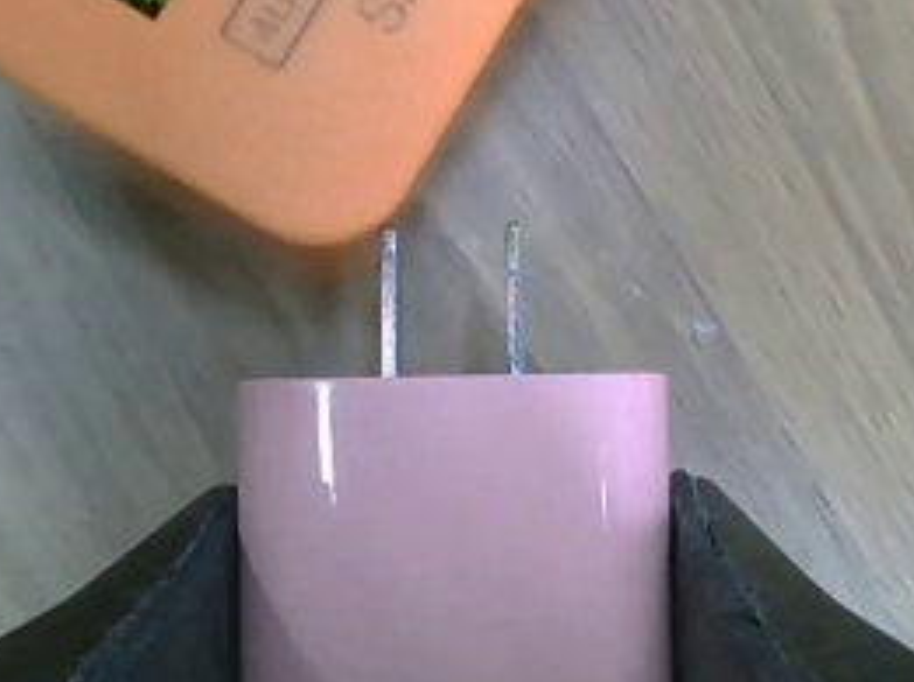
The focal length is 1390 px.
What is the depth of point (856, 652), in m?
0.096
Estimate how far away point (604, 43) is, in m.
0.168
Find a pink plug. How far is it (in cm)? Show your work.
Position in the image: (453, 536)
Endpoints: (243, 531), (667, 526)
Size in pixels = sqrt((667 - 243)^2 + (531 - 526)^2) = 424 px
Physical size ≈ 3.8 cm
Depth = focal length * physical size / size in pixels = 1390 * 3.8 / 424 = 12.5 cm
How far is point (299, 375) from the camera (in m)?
0.160
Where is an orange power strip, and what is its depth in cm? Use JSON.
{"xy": [274, 33], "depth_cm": 13.2}
